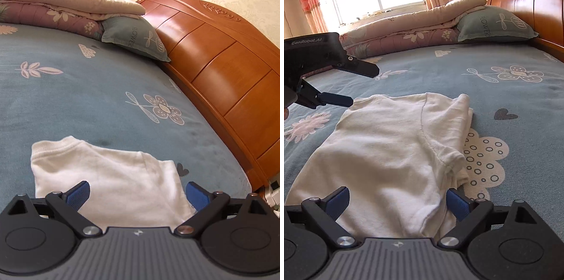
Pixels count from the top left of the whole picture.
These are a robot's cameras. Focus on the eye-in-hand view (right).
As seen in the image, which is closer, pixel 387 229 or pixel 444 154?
pixel 387 229

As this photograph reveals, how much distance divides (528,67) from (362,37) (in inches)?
35.91

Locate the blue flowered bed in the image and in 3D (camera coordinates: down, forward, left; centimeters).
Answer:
[534, 119], at (-3.6, 25.1, -18.5)

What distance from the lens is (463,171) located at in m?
0.190

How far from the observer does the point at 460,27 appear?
0.817 m

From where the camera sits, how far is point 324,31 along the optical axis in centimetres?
196.5

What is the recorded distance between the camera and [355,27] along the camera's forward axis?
2.129m

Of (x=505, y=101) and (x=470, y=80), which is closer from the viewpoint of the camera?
(x=505, y=101)

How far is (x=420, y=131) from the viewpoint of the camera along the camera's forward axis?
0.701 feet

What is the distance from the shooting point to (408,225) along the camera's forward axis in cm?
13.3

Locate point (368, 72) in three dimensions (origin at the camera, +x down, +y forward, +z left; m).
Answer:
(-0.073, 0.172, 0.057)

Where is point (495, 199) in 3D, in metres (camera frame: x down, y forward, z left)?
(0.059, 0.162, -0.075)

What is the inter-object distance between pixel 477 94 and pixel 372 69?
9.23 inches

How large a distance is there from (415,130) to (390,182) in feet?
0.241

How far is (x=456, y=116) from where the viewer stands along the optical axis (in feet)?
0.759

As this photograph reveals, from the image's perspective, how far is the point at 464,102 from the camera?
25.5cm

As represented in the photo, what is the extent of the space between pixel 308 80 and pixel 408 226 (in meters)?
1.157
